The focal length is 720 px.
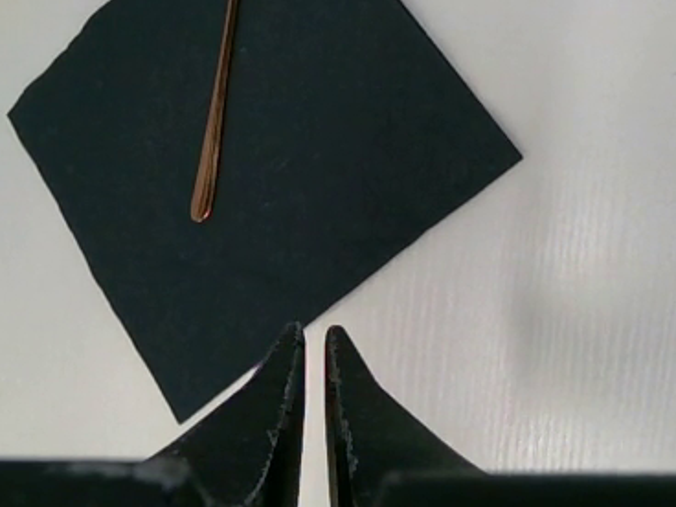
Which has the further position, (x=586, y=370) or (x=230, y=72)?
(x=230, y=72)

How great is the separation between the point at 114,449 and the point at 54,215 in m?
0.126

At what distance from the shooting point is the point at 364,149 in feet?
1.002

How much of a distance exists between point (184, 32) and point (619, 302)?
23.1 cm

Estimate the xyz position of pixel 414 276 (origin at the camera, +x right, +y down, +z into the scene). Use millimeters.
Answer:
(31, 9, 297)

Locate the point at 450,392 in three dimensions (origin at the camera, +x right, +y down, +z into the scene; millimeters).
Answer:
(45, 56, 290)

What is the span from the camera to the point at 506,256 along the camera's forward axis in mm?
281

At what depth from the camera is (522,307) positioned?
27.8 cm

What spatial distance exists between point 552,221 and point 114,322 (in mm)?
218

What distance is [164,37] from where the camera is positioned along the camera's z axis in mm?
350

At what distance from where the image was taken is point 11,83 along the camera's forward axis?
0.394 metres

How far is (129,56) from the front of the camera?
35.9 cm

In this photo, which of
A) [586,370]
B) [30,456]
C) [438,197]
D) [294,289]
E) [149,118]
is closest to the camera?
[586,370]

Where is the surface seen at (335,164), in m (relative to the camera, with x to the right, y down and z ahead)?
(-0.001, -0.038, 0.311)

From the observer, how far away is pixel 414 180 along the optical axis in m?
0.296

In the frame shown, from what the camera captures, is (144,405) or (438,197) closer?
(438,197)

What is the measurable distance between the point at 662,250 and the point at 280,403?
20.2cm

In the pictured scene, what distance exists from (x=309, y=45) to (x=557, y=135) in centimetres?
11.5

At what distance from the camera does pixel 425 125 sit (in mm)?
295

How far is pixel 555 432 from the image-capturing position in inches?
10.73

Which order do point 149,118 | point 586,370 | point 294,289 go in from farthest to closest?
point 149,118, point 294,289, point 586,370

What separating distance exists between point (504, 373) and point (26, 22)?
31.3 centimetres
